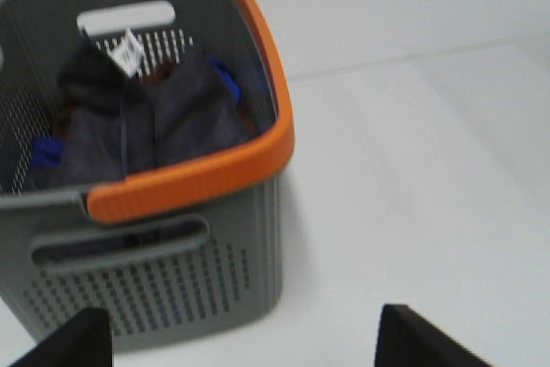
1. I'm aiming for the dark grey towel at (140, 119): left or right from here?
left
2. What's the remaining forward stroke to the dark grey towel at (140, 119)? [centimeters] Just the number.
41.9
